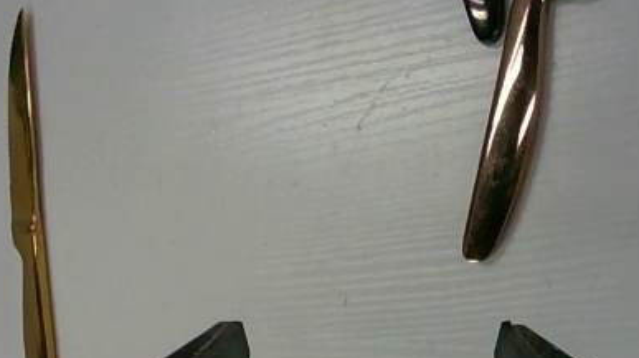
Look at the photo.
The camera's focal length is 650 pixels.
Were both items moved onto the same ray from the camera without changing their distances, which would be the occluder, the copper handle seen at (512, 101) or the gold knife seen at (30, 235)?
The copper handle
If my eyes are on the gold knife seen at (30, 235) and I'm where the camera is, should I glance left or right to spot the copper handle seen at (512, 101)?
Right
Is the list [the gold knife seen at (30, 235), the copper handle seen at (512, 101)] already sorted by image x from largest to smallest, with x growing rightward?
No
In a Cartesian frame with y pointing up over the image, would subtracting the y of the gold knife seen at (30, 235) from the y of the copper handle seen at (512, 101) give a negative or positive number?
Positive
